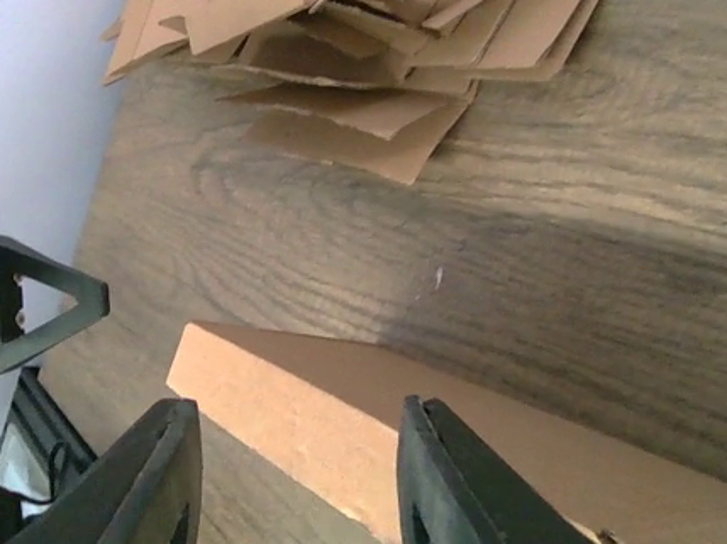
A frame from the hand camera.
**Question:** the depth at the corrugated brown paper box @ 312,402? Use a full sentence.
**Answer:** In camera coordinates, the corrugated brown paper box @ 312,402 has a depth of 0.228 metres.

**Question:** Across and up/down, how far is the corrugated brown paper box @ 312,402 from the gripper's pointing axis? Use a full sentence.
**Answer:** Aligning the claw with the corrugated brown paper box @ 312,402 in the gripper's frame takes 0.005 metres right and 0.089 metres down.

